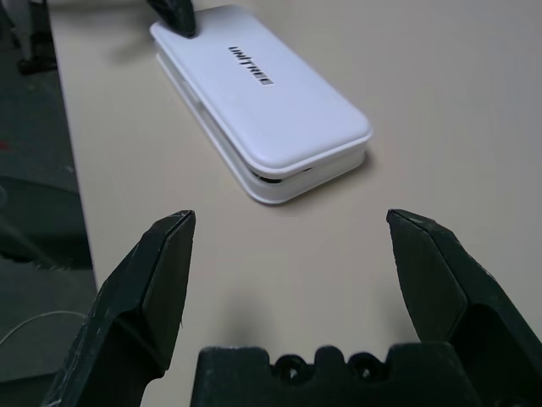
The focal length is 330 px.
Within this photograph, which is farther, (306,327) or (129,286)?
(306,327)

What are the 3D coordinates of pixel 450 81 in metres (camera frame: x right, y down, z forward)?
(0.152, -0.101, 0.273)

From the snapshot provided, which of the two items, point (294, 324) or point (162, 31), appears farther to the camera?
point (162, 31)

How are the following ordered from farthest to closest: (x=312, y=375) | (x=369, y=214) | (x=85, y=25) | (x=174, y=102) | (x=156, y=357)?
1. (x=85, y=25)
2. (x=174, y=102)
3. (x=369, y=214)
4. (x=156, y=357)
5. (x=312, y=375)

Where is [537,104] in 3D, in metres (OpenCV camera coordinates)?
(0.212, -0.077, 0.258)

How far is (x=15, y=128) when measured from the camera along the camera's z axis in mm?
1377

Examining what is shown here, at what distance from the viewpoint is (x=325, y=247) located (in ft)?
0.59

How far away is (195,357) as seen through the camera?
146mm

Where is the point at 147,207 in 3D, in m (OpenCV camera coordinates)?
(-0.068, 0.002, 0.193)

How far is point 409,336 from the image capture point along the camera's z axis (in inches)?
6.08

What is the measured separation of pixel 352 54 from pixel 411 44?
6.2cm

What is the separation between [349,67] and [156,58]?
164 millimetres

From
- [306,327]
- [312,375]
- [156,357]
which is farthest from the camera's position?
[306,327]

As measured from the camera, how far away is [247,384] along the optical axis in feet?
0.19

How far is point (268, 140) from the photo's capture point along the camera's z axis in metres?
0.19

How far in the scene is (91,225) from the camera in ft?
0.60

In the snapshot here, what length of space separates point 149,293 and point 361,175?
0.16m

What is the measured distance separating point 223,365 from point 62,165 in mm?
1435

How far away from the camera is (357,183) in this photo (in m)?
0.21

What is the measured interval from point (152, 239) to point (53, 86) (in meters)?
1.83

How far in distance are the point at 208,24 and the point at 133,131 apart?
11.4 centimetres

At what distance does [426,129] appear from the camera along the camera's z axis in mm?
238

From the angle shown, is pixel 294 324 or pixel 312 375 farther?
pixel 294 324
